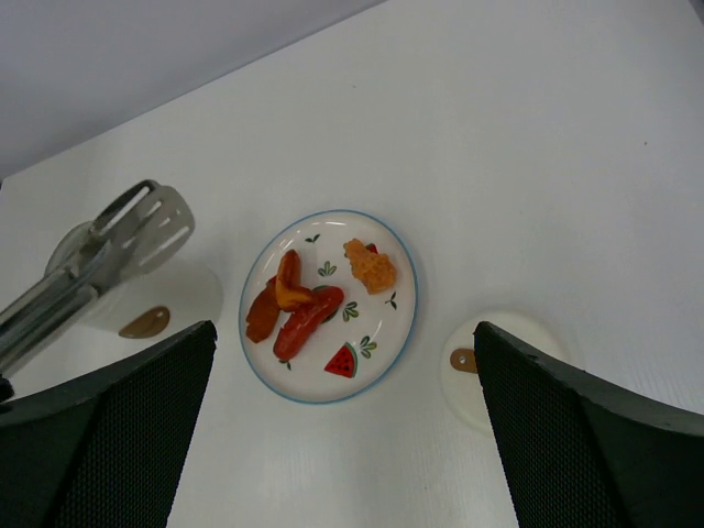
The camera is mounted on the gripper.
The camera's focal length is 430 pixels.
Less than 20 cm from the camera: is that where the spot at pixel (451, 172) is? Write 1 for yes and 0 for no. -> 0
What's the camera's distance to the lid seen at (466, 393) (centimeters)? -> The lid seen at (466, 393) sits about 35.6 cm away.
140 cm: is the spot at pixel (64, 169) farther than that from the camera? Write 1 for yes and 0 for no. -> 0
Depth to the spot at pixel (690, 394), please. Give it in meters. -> I'd say 0.314 m.
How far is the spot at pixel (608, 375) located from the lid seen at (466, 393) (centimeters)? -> ~11.1 cm
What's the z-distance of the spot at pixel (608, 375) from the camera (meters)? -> Looks like 0.338 m.
